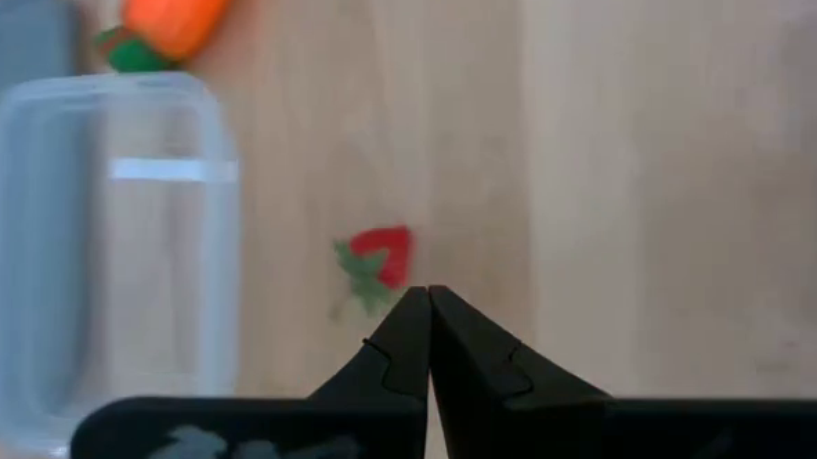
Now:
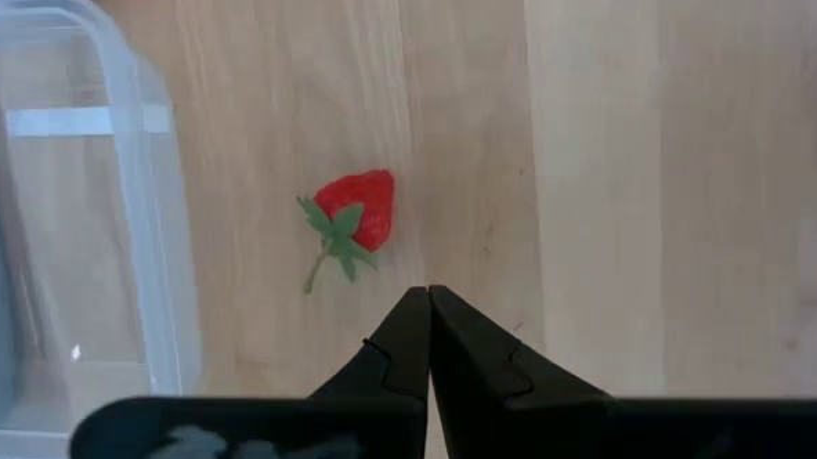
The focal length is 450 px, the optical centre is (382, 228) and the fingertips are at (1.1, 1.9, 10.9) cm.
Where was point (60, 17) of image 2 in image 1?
[174, 95]
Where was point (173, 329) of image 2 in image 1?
[215, 345]
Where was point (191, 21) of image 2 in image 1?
[264, 101]
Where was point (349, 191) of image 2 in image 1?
[378, 239]
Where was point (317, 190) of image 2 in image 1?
[351, 236]
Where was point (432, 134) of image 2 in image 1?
[446, 202]
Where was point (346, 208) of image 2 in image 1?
[374, 251]
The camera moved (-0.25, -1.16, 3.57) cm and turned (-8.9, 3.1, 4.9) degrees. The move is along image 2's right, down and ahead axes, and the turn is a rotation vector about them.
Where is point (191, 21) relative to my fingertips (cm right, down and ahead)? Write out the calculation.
Same point in image 1: (264, 101)
Lens distortion: small, but the shift is too small to rely on once the turn is undone
Depth ≈ 17.6 cm
Right of the camera ≈ -7.6 cm
Down from the camera ≈ -8.2 cm
From the fingertips = (right, down, depth) − fingertips = (-7.6, -8.2, 17.6) − (1.1, 1.9, 10.9) = (-8.7, -10.1, 6.7) cm
Between the fingers? no
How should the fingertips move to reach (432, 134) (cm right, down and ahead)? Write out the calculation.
Same point in image 1: (446, 202)
Lens distortion: small
Without the rotation = (446, 202) rotated by (8.9, -3.1, -4.9) degrees = (417, 127)
Parallax in x = 417 − 432 = -15 px
Pixels from centre = 417 − 382 = 35 px
Depth = (focal length × move right − pixels from centre × move ahead) / parallax = (450 × (-0.25) − 35 × 3.57) / (-15) = (-112.5 − 124.95) / (-15) = -237.45 / (-15) = 15.8 cm
Right of the camera = (x − centre x) × depth / focal length = (432 − 382) × 15.8 / 450 = 1.8 cm
Down from the camera = (y − centre y) × depth / focal length = (134 − 228) × 15.8 / 450 = -3.3 cm
From the fingertips = (right, down, depth) − fingertips = (1.8, -3.3, 15.8) − (1.1, 1.9, 10.9) = (0.7, -5.2, 4.9) cm
Between the fingers? no
